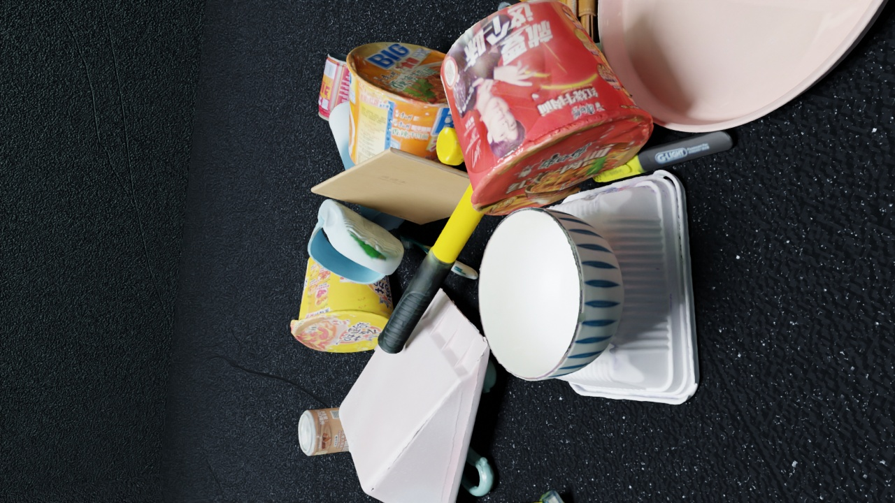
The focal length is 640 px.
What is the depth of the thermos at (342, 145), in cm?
89.4
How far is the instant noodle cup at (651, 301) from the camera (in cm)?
50.3
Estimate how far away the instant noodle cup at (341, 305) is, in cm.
86.6
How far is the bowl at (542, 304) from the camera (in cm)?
44.5
